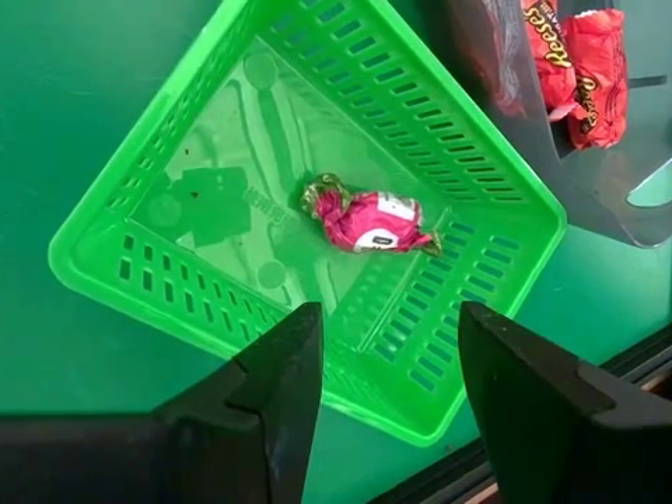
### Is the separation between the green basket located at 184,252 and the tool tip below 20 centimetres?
yes

